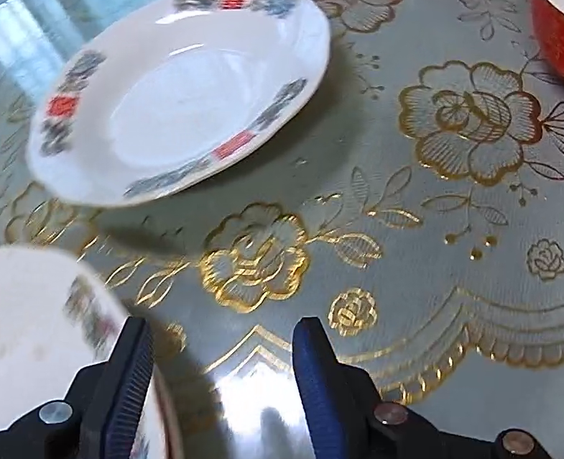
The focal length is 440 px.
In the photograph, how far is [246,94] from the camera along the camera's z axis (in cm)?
26.0

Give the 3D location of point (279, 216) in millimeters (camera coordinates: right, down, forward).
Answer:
(-1, -7, 224)

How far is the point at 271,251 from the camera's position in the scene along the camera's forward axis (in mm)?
216

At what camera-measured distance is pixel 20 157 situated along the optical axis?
313 mm

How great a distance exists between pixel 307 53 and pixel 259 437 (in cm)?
19.1

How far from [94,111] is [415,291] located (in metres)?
0.232

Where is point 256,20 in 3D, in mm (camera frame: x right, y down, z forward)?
(-14, -136, 267)

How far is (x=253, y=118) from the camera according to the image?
23.9cm

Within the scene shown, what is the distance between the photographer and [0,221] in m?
0.280

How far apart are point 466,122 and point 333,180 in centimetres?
8.3

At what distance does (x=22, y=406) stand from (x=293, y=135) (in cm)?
20.6

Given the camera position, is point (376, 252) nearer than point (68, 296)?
No

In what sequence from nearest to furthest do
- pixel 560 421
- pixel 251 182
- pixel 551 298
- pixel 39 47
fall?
pixel 560 421, pixel 551 298, pixel 251 182, pixel 39 47

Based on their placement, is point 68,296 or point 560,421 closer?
point 560,421

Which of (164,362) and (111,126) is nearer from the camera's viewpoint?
(164,362)

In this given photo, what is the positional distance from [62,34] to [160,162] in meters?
0.294

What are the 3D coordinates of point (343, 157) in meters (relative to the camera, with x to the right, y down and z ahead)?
(0.033, -0.038, 0.233)

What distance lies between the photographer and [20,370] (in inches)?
7.35

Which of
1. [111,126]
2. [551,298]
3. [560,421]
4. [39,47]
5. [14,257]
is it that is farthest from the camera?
[39,47]

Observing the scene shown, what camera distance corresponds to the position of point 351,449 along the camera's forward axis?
0.074m

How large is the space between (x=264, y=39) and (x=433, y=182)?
0.139 meters

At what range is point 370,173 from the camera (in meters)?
0.225

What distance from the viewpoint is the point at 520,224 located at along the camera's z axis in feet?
0.621
